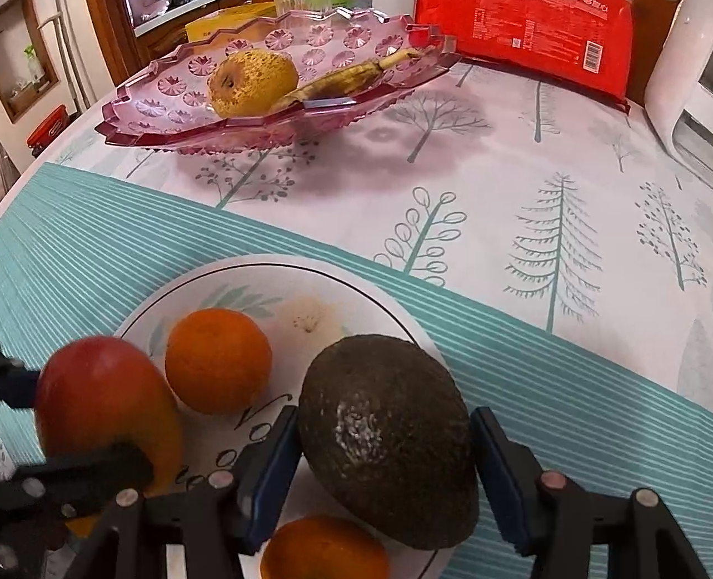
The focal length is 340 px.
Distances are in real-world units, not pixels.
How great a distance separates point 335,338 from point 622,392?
154 millimetres

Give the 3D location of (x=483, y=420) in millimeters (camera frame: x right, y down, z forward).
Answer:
(40, 41, 96)

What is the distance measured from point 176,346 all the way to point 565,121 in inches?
14.77

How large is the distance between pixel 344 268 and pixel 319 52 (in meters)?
0.262

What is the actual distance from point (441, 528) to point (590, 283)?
0.163m

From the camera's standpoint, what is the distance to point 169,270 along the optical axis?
182 mm

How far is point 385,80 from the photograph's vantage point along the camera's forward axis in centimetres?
23.6

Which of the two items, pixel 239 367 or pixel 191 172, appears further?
pixel 191 172

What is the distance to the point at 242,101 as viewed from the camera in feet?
0.698

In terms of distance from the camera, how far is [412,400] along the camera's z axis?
0.304 ft

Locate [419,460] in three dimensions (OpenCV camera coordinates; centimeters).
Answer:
(1.7, 4.7, 8.4)

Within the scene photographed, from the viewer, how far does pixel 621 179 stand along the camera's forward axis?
0.224 metres

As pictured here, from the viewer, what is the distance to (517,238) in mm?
185

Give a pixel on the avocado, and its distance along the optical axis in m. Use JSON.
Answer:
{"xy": [385, 435], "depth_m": 0.087}

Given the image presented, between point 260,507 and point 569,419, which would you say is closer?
point 260,507

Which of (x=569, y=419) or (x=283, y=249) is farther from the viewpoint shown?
(x=283, y=249)

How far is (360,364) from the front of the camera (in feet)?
0.337

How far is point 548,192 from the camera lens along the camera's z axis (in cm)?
20.8
